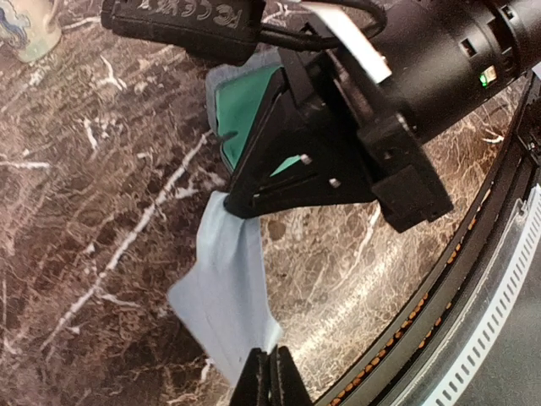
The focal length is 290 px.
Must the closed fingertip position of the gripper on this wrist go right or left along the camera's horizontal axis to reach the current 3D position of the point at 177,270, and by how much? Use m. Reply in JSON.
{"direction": "left", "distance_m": 0.070}

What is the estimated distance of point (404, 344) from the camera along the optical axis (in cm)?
21.7

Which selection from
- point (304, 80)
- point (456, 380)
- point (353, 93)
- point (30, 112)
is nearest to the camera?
point (353, 93)

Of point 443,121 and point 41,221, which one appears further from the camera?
point 41,221

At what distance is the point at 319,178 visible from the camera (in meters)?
0.14

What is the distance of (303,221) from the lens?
0.24m

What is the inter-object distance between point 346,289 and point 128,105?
0.27 m

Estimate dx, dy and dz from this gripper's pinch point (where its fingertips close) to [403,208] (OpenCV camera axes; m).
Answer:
(0.049, -0.052, 0.007)

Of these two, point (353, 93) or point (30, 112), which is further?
point (30, 112)

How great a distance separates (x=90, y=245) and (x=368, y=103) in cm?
23.4

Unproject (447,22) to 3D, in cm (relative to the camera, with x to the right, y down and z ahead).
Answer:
(6.5, -6.4, 7.4)

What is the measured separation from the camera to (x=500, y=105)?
13.12 inches

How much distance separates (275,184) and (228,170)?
0.322 ft

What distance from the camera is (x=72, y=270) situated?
20.7 cm

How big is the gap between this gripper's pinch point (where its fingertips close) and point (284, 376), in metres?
0.02

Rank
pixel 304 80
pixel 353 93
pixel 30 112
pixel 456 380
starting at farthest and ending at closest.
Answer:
pixel 30 112, pixel 456 380, pixel 304 80, pixel 353 93

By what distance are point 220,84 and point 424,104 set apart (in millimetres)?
129

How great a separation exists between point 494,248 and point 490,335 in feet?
0.32

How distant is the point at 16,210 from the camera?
8.42 inches

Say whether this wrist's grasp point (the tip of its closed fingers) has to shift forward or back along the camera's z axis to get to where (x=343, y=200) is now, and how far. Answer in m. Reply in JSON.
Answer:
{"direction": "forward", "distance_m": 0.052}

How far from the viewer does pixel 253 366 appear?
77mm

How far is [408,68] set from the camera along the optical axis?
85 millimetres

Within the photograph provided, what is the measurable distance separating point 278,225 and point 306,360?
11.4 cm

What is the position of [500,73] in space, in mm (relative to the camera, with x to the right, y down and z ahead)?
(89, -49, 76)

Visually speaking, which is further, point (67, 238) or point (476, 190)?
point (476, 190)

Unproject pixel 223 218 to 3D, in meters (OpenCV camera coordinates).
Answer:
(-0.022, 0.008, 0.162)

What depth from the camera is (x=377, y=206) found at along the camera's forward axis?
0.25 m
